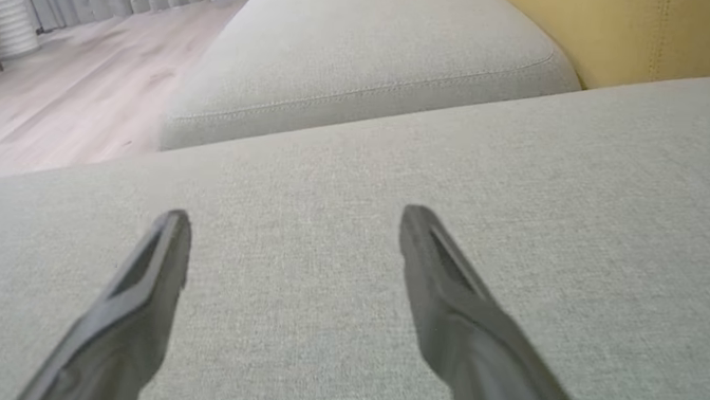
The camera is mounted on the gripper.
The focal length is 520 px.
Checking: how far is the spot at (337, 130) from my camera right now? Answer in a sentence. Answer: The distance from the camera to the spot at (337, 130) is 0.461 metres.
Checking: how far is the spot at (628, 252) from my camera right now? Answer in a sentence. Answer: The distance from the camera to the spot at (628, 252) is 0.270 metres.
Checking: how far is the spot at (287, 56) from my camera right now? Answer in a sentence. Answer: The distance from the camera to the spot at (287, 56) is 0.732 metres.
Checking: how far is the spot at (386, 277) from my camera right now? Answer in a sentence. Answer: The distance from the camera to the spot at (386, 277) is 0.271 metres.
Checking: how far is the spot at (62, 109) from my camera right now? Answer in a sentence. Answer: The distance from the camera to the spot at (62, 109) is 1.934 metres.
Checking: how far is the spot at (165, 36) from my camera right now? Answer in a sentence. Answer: The distance from the camera to the spot at (165, 36) is 2.831 metres.
